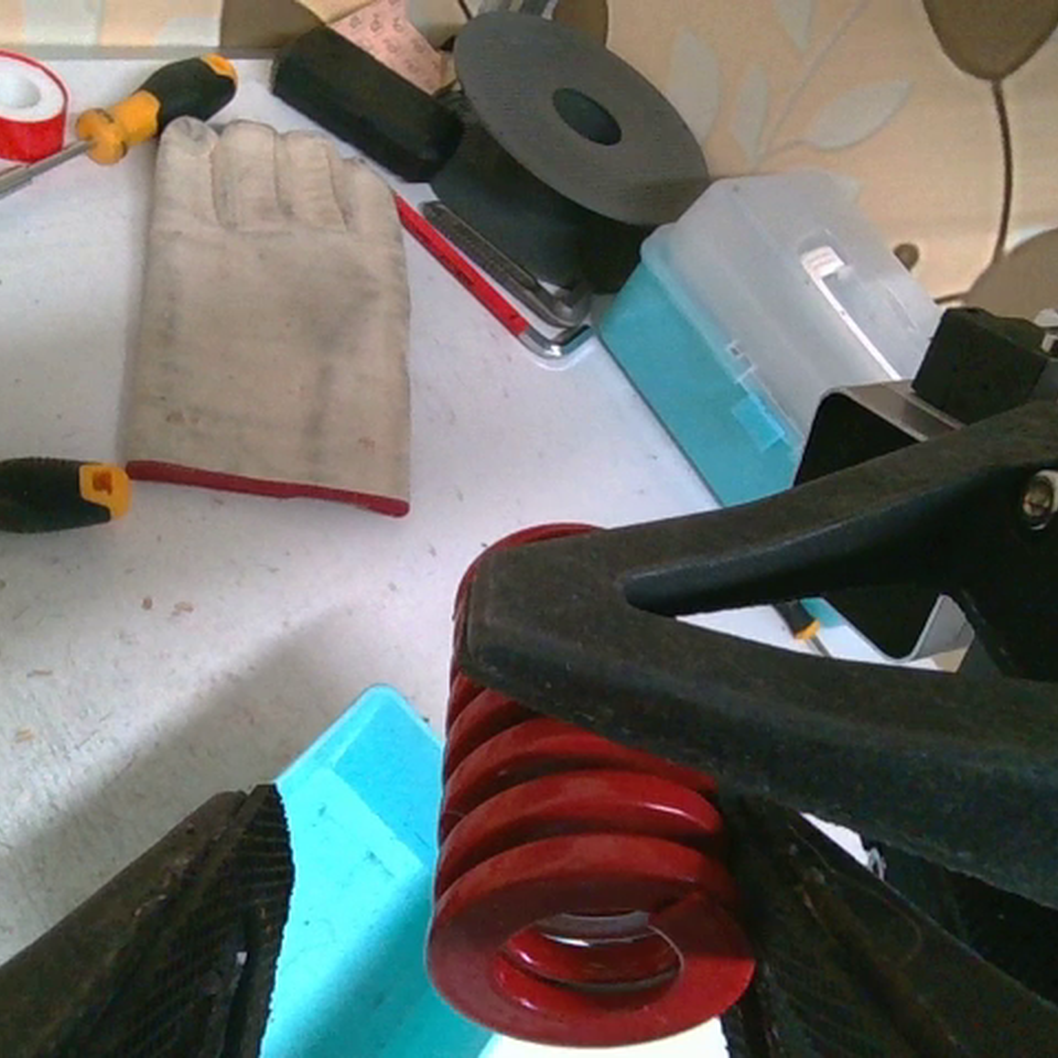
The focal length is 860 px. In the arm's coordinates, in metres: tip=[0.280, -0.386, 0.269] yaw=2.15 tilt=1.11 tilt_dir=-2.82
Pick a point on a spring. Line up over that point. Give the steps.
Spring: pixel (587, 882)
Going straight down, the gripper lands at: (505, 841)
Offset right in the picture ≈ 0.003 m
Offset up in the picture ≈ -0.007 m
Picture right, in the arm's axes = (cos(yaw), sin(yaw)) = (cos(2.15), sin(2.15)) = (-0.547, 0.837)
Picture up, in the arm's axes = (-sin(yaw), cos(yaw)) = (-0.837, -0.547)
Move = offset right * picture right + offset up * picture up = 0.003 * (-0.547, 0.837) + (-0.007) * (-0.837, -0.547) = (0.004, 0.006) m
New position = tip + move = (0.280, -0.386) + (0.004, 0.006) = (0.284, -0.380) m
Distance to move = sqrt(0.004^2 + 0.006^2) = 0.007 m
Lined up before moving (within 0.02 m)? 0.007 < 0.02, so yes
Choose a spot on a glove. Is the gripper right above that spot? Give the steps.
Glove: pixel (270, 289)
Going straight down, the gripper lands at: (505, 841)
Offset right in the picture ≈ -0.023 m
Offset up in the picture ≈ 0.327 m
Picture right, in the arm's axes = (cos(yaw), sin(yaw)) = (cos(2.15), sin(2.15)) = (-0.547, 0.837)
Picture up, in the arm's axes = (-sin(yaw), cos(yaw)) = (-0.837, -0.547)
Move = offset right * picture right + offset up * picture up = -0.023 * (-0.547, 0.837) + 0.327 * (-0.837, -0.547) = (-0.261, -0.198) m
New position = tip + move = (0.280, -0.386) + (-0.261, -0.198) = (0.019, -0.584) m
Distance to move = sqrt((-0.261)^2 + (-0.198)^2) = 0.328 m
Lined up (within 0.02 m)? 0.328 >= 0.02, so no
